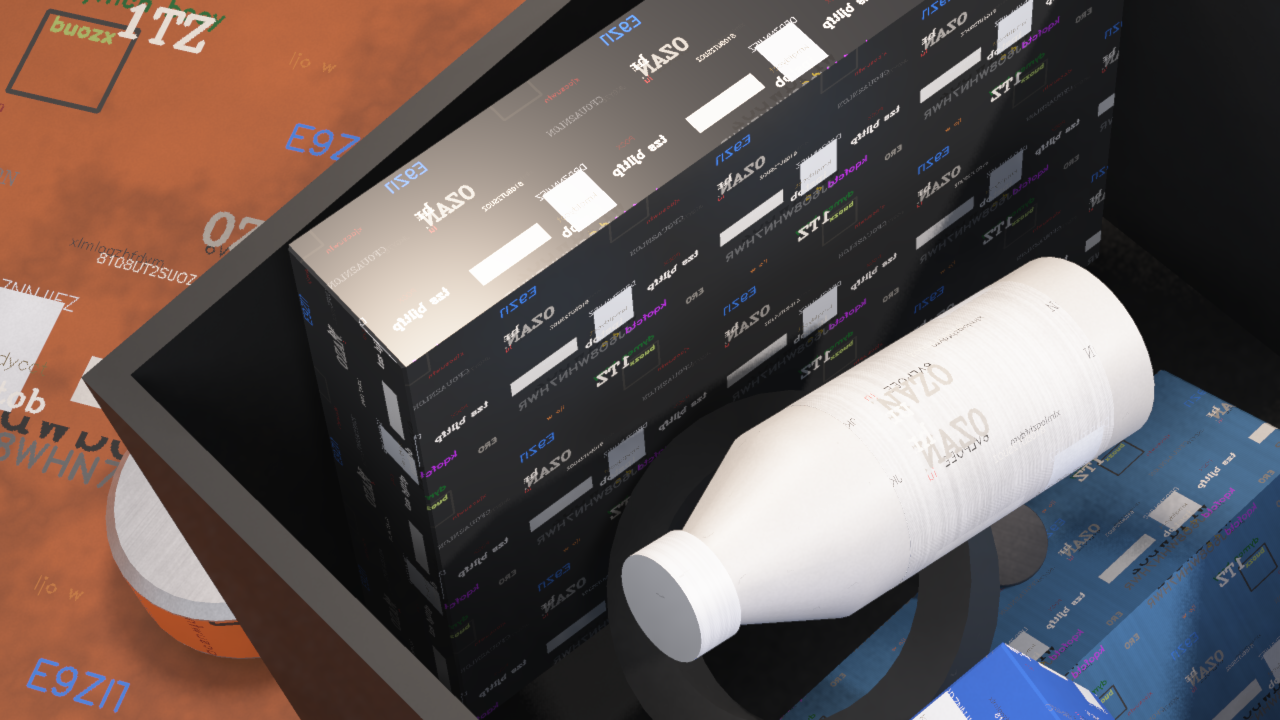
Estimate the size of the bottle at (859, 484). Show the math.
Real span ≈ 15.3 cm
Endpoints: (639, 624), (1127, 314)
Span in the image = √((1127 − 639)² + (624 − 314)²) = 578 px
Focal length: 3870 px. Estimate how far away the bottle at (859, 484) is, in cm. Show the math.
Depth = focal length × real span / span in the image = 3870 × 15.3 / 578 = 102.4 cm
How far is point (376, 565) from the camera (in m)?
1.08
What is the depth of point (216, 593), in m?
1.17
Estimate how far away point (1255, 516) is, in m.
1.05
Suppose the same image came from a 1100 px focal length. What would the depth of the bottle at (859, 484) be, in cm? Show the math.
Depth = focal length × real span / span in the image = 1100 × 15.3 / 578 = 29.1 cm
